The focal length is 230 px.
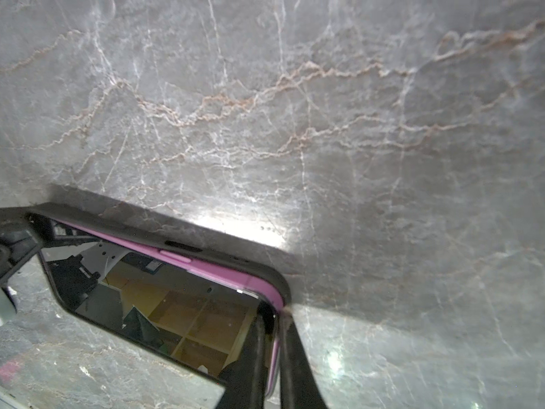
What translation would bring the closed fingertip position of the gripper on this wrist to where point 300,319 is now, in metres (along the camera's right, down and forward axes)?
(0.015, 0.003, 0.014)

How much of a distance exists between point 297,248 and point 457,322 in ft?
0.21

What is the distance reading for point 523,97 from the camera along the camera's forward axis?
0.06 metres

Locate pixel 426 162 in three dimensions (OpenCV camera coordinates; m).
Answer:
(0.049, -0.013, 0.074)

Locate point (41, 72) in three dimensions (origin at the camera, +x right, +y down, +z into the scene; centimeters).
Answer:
(-11.0, -5.9, 10.7)

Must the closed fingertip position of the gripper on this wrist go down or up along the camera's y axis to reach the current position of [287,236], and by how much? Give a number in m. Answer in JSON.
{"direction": "up", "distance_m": 0.035}

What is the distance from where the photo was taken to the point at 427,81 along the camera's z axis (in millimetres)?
67

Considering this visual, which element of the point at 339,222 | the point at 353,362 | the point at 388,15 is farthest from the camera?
the point at 353,362

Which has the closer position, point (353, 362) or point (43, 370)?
point (353, 362)

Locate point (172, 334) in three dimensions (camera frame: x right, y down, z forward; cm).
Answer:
(-5.3, 6.5, 12.6)

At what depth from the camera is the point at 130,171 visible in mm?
111

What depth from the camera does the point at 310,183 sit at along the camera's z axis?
3.44 inches

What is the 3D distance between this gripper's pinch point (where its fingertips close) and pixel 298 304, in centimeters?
1.8

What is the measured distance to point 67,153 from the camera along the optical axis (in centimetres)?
11.9

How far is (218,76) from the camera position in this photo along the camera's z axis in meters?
0.08

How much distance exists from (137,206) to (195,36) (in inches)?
3.12

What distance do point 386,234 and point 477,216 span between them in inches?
1.07

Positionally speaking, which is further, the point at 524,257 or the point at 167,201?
the point at 167,201

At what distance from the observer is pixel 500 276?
0.08 meters

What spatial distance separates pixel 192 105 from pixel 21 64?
95 millimetres

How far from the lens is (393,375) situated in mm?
105

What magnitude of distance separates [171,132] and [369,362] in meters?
0.13

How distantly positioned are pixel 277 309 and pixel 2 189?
0.19 meters

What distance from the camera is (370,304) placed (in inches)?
3.82

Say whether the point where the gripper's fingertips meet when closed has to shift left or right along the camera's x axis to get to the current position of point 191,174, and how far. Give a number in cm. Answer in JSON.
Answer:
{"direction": "left", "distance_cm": 3.4}

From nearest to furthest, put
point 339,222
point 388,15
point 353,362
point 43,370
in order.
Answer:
point 388,15
point 339,222
point 353,362
point 43,370
